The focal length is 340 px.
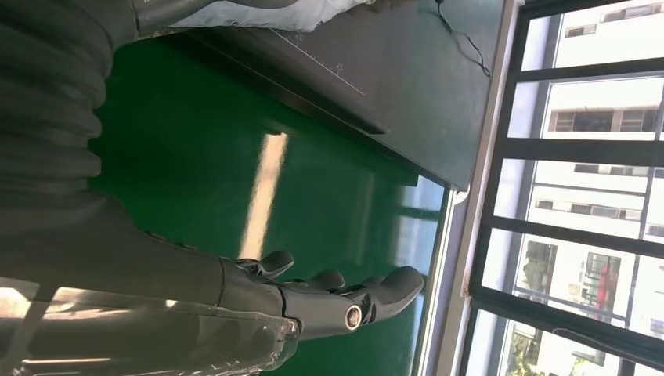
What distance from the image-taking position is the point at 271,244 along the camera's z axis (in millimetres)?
385

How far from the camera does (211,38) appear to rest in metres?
0.230
